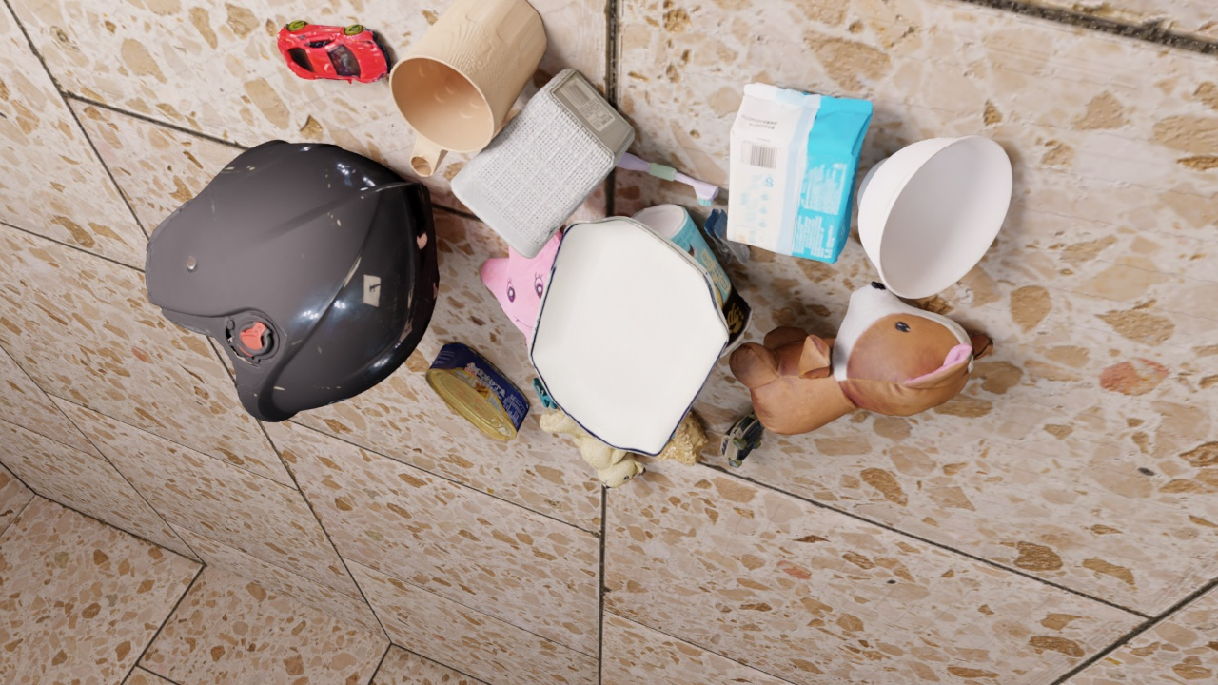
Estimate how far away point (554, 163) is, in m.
0.649
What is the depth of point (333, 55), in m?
0.741
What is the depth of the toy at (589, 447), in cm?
109.5
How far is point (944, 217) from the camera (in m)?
0.586
